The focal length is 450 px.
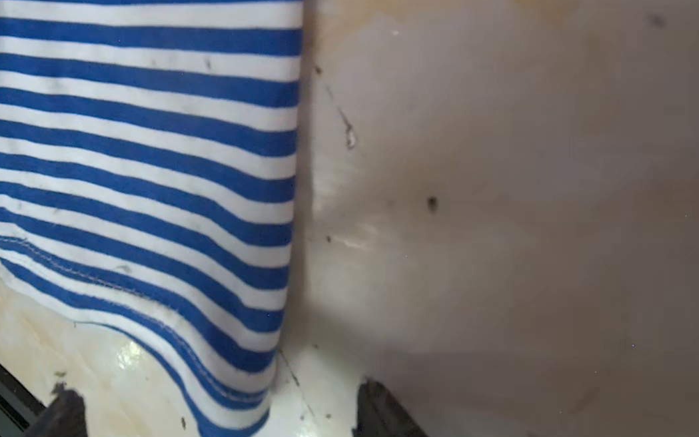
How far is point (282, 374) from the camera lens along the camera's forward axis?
0.387 feet

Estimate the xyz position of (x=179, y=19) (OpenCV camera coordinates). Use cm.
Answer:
(-3.7, -4.1, 9.0)

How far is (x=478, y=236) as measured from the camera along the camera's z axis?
0.291 feet

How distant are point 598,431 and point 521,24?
64mm

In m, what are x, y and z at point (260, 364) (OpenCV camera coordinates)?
(-0.021, 0.031, 0.106)

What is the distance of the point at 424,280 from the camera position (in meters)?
0.096

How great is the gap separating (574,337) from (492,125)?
0.115 feet

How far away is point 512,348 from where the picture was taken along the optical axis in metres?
0.094

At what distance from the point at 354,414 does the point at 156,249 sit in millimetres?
61

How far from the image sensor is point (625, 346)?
8.7cm

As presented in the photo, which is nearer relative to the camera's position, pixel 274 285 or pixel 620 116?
pixel 620 116

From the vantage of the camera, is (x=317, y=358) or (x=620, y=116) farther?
(x=317, y=358)

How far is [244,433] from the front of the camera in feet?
0.361

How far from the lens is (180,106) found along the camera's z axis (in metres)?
0.097

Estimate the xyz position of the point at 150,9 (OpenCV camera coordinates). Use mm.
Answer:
(-45, -45, 91)

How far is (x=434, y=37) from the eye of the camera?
0.262 ft

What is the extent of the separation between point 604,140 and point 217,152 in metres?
0.068

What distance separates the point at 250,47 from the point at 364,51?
23 mm

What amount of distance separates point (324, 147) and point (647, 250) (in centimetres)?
5.1

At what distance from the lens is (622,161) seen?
0.256 feet
